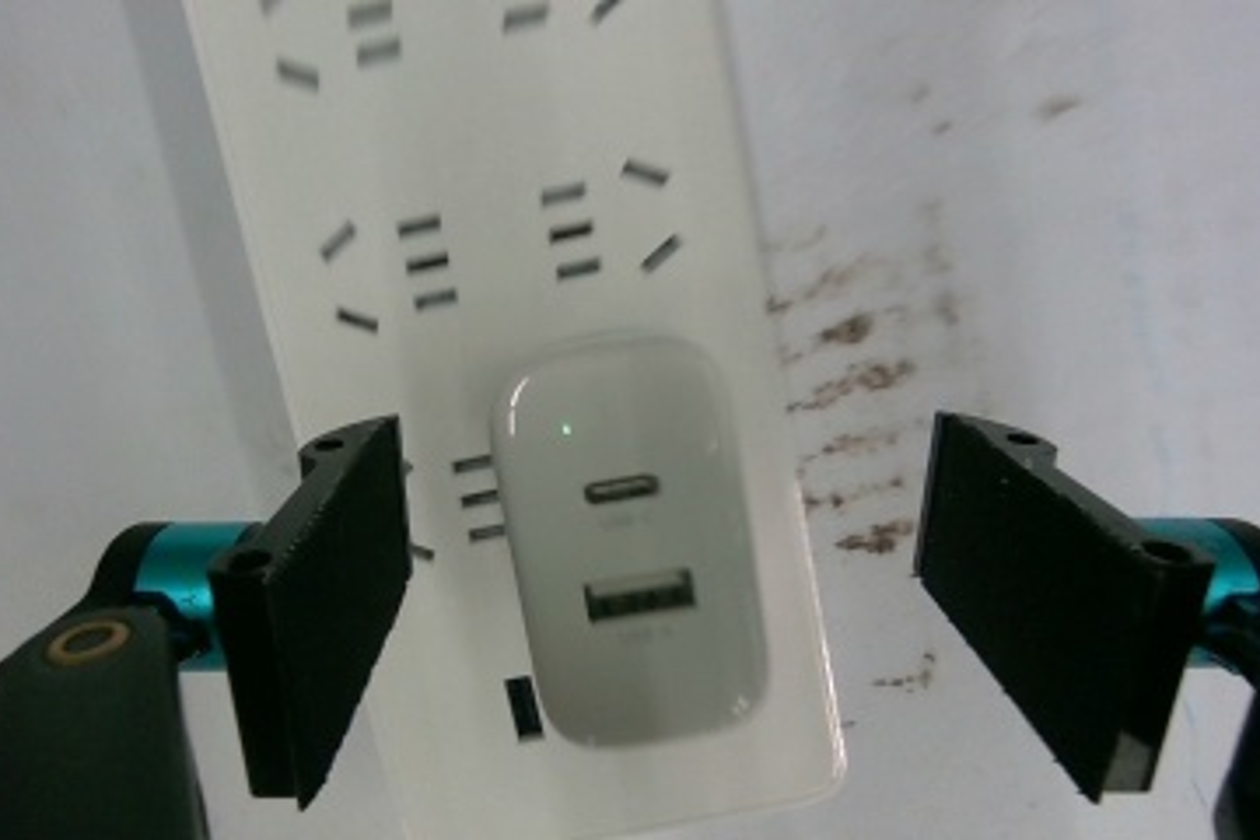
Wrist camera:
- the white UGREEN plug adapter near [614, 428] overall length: 73 mm
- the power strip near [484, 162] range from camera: 127 mm
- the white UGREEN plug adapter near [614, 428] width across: 41 mm
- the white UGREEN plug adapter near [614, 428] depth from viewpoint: 132 mm
